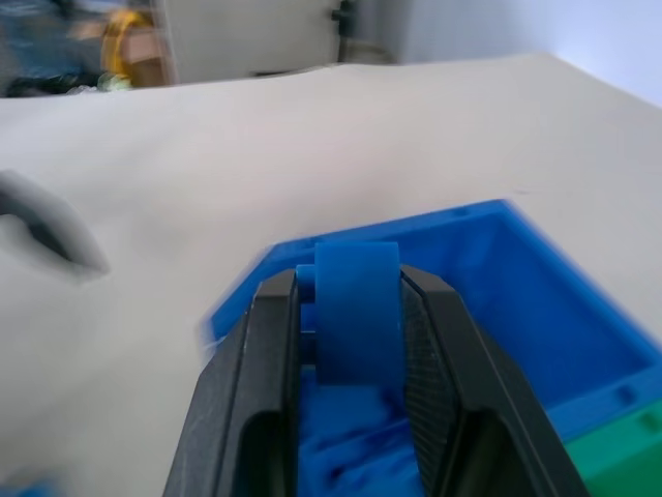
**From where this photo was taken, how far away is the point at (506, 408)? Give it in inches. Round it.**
2 in

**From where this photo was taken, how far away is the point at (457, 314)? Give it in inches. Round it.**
3 in

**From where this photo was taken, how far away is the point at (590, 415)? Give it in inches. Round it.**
6 in

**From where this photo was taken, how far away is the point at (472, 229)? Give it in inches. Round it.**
9 in

